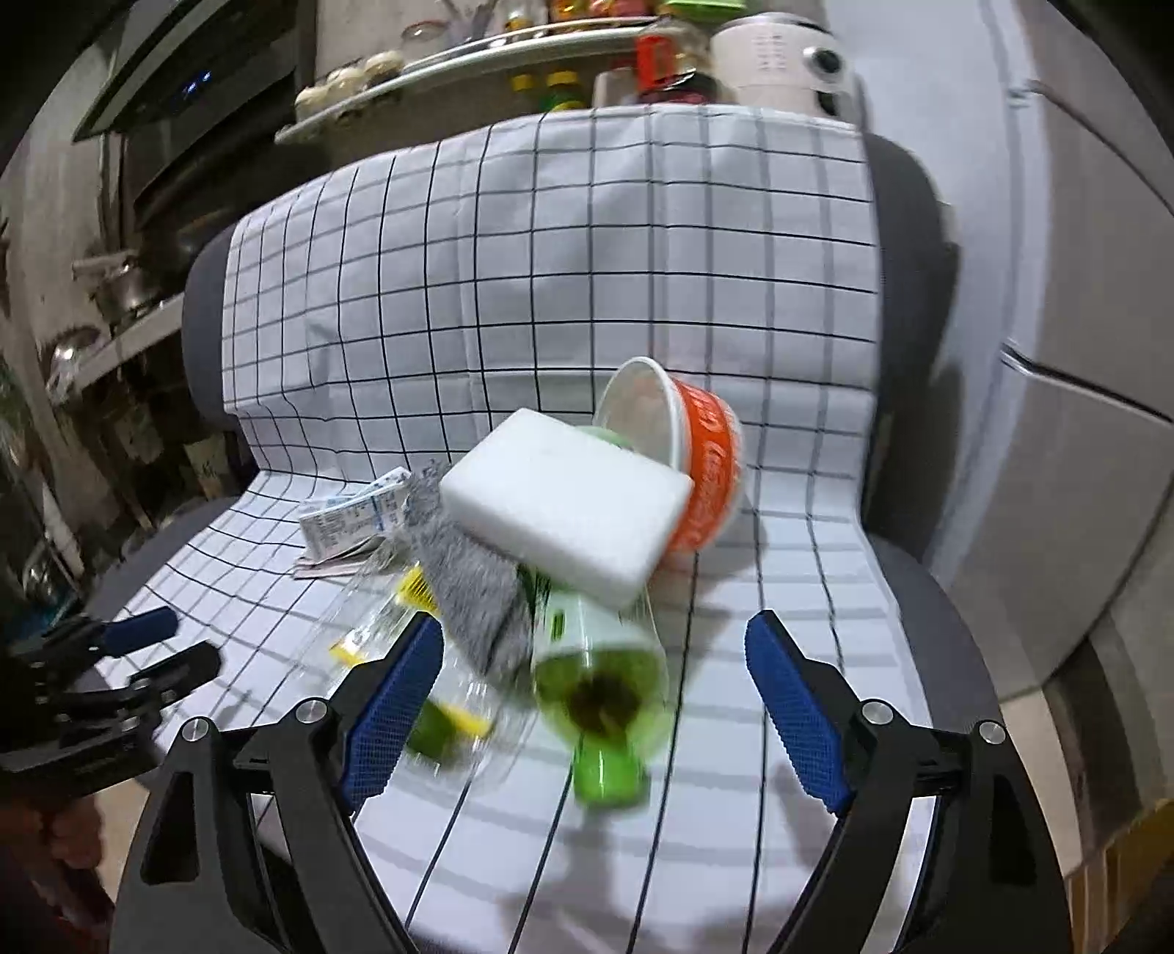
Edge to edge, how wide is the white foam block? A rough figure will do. 70 millimetres.
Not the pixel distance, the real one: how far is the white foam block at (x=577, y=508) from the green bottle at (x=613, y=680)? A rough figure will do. 89 millimetres.
